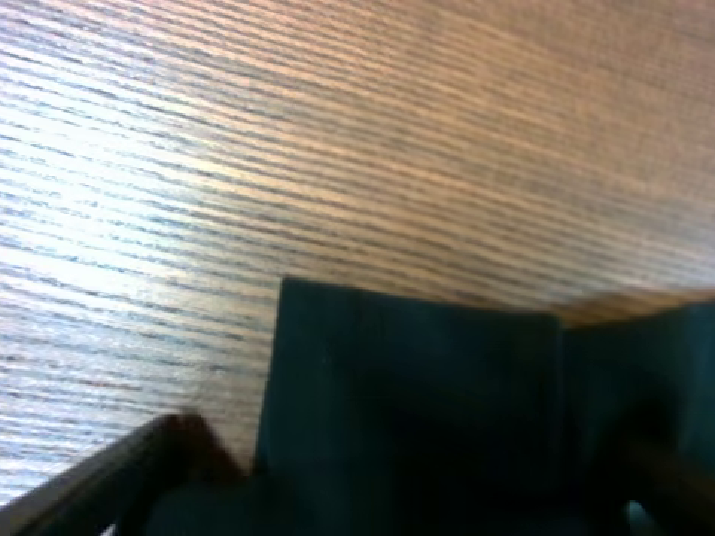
(1) I'd like the distance from the camera to the spot at <309, 55>. I need it in centimetres. Leave out the unit.
Solution: 10.7
(2) how far past the spot at <67, 502> is the spot at <264, 478>, depth-wise
I need it in centimetres. Leave out the unit.
Solution: 3.7
(3) Can you tell how far the spot at <529, 358> is from the camera in centimetres? Leave out the unit.
Solution: 10.8
